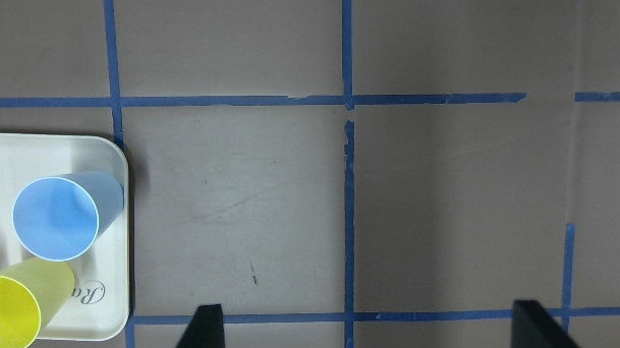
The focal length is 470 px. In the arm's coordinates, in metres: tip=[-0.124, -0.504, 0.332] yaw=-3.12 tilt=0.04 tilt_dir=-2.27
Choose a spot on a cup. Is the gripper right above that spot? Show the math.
Cup: at (62, 212)
Spot straight below the gripper: (334, 170)
Error right in the picture ≈ -0.275 m
Error up in the picture ≈ -0.033 m
Picture right, in the arm's axes = (cos(yaw), sin(yaw)) = (cos(-3.12), sin(-3.12)) = (-1.000, -0.022)
Picture up, in the arm's axes = (-sin(yaw), cos(yaw)) = (0.022, -1.000)
Move = error right × picture right + error up × picture up = -0.275 × (-1.000, -0.022) + (-0.033) × (0.022, -1.000) = (0.274, 0.039) m
Goal = tip + move = (-0.124, -0.504) + (0.274, 0.039) = (0.150, -0.465) m
Length of the move = √(0.274² + 0.039²) = 0.277 m
Lined up (within 0.02 m)? 0.277 ≥ 0.02, so no
